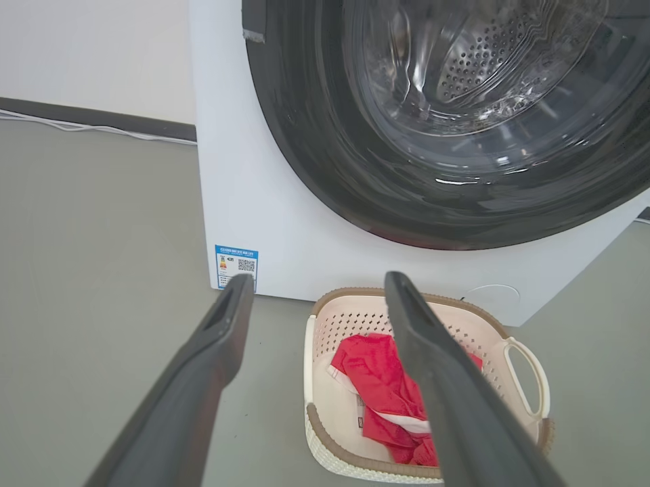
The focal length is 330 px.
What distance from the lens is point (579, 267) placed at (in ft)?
1.87

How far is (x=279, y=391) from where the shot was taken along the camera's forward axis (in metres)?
0.52

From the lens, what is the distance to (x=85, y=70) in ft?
3.38

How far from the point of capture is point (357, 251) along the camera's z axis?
21.92 inches

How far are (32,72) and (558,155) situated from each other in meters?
1.44

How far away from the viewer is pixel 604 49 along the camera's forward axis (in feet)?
1.19

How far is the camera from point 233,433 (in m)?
0.47

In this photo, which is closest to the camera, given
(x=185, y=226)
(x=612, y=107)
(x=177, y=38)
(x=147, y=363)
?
(x=612, y=107)

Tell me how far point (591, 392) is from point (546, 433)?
1.222ft

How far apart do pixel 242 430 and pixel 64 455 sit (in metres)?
0.23

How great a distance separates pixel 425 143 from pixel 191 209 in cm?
59.3

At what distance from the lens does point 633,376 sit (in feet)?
2.25

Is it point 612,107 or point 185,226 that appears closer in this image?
point 612,107

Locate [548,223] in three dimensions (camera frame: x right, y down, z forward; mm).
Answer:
(310, -28, 458)

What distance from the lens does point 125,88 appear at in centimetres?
106.3

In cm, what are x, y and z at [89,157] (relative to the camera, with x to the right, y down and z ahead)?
(-63.4, -23.2, 89.0)

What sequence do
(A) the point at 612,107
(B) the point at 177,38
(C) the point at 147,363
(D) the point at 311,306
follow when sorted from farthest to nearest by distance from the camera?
1. (B) the point at 177,38
2. (D) the point at 311,306
3. (C) the point at 147,363
4. (A) the point at 612,107

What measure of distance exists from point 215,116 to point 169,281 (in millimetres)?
365

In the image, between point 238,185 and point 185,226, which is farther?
point 185,226

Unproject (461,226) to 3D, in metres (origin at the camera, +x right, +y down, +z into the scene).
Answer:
(0.192, -0.023, 0.468)

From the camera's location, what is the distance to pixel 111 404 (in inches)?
18.17

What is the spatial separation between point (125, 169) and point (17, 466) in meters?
0.70
